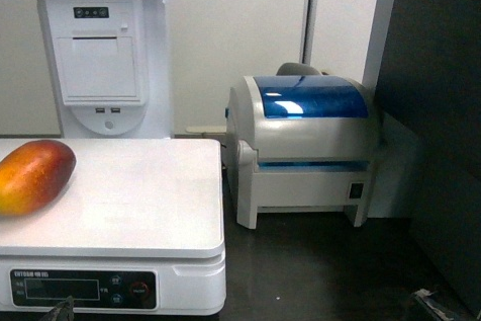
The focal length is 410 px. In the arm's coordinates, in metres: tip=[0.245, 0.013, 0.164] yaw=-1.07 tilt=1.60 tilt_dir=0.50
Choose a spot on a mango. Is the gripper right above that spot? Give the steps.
Mango: pixel (25, 176)
Spot straight below the gripper: below the image
Gap right in the image ~ -0.173 m
Gap up in the image ~ 0.270 m
Image right, in the arm's axes = (cos(yaw), sin(yaw)) = (cos(-1.07), sin(-1.07)) = (0.480, -0.877)
Image up, in the arm's axes = (-sin(yaw), cos(yaw)) = (0.877, 0.480)
Move = gap right * image right + gap up * image up = -0.173 * (0.480, -0.877) + 0.270 * (0.877, 0.480) = (0.154, 0.281) m
New position = tip + move = (0.245, 0.013) + (0.154, 0.281) = (0.399, 0.294) m
Length of the move = sqrt(0.154**2 + 0.281**2) = 0.320 m
Lined up (within 0.02 m)? 0.320 >= 0.02, so no
